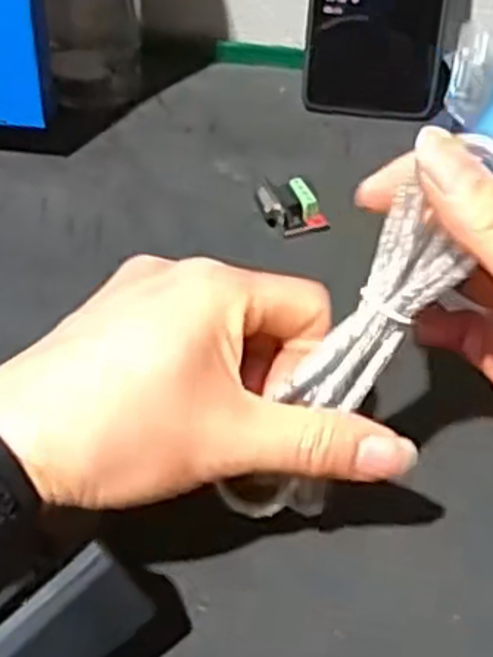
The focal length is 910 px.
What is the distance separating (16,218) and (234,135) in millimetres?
139

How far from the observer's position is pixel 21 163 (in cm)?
47.6

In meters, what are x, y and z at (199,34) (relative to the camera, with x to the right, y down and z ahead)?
(-0.028, -0.179, 0.563)

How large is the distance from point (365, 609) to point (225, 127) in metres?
0.311

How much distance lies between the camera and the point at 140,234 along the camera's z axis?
443mm

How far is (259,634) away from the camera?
0.291 metres

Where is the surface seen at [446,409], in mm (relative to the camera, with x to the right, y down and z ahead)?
(82, 33, 369)

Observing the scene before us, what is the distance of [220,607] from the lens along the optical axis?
29.7 cm

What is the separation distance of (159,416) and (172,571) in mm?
80

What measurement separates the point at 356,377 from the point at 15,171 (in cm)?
25.9

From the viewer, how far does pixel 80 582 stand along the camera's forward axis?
254mm

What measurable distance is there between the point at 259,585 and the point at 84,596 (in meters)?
0.071

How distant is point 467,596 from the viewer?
0.304 meters

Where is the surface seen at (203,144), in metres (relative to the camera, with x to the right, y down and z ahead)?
(-0.023, -0.101, 0.508)

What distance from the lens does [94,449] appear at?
0.242 meters

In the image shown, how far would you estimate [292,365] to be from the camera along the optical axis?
0.980 ft

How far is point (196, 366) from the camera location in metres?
0.261
